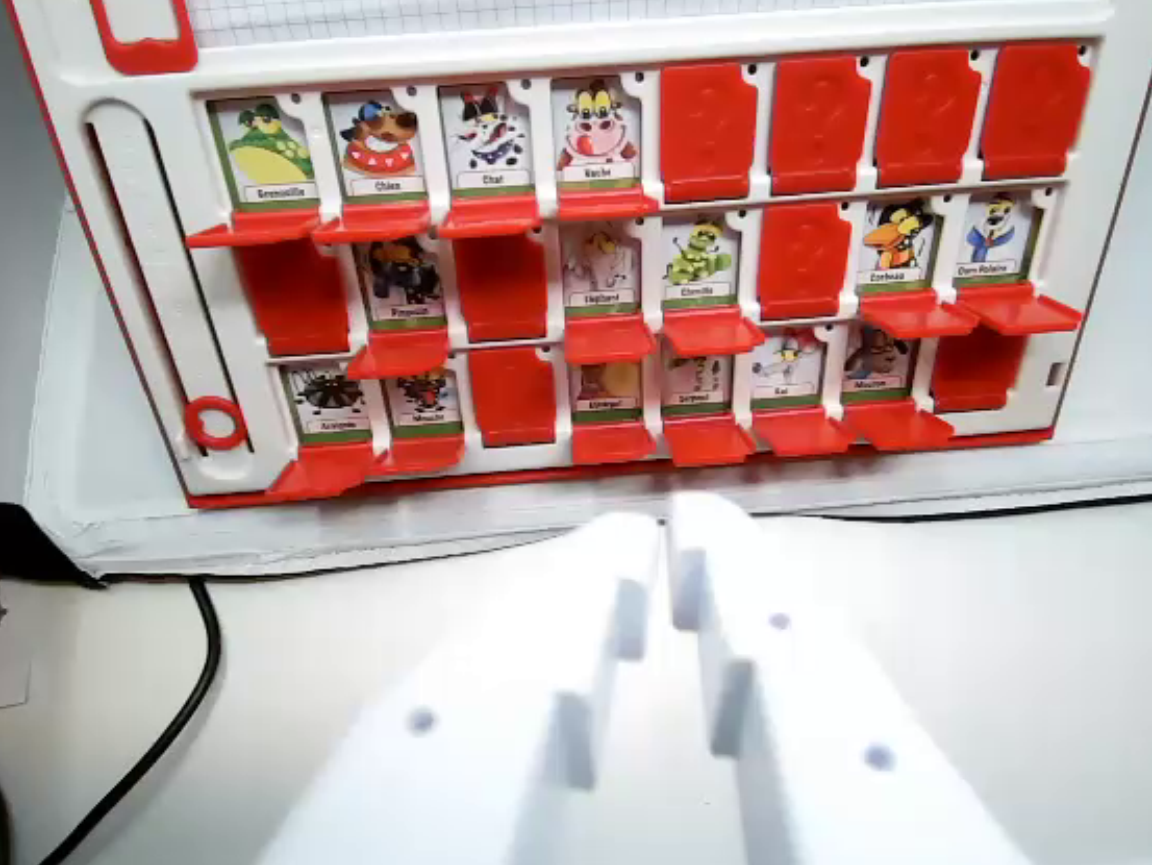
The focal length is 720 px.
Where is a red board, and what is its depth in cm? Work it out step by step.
Location: (819, 115)
Endpoints: (773, 123), (863, 129)
Size in the image = √((863 - 773)² + (129 - 123)²) = 90 px
Physical size ≈ 2.6 cm
Depth = focal length × physical size / size in the image = 720 × 2.6 / 90 = 20.8 cm
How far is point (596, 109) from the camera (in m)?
0.207
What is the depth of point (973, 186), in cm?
22.1
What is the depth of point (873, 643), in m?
0.259
